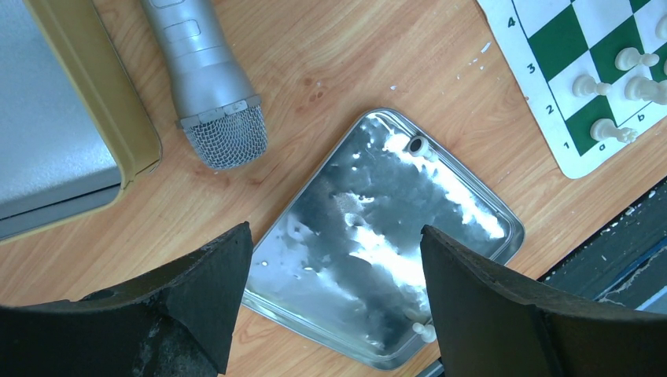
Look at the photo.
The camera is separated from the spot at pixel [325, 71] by 221 millimetres.
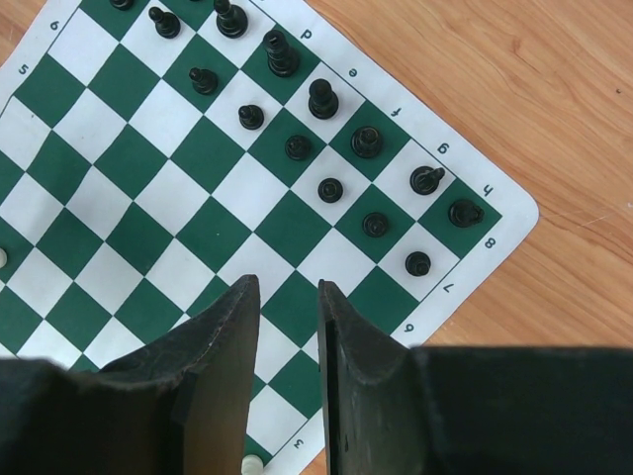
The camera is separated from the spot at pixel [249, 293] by 125 millimetres.
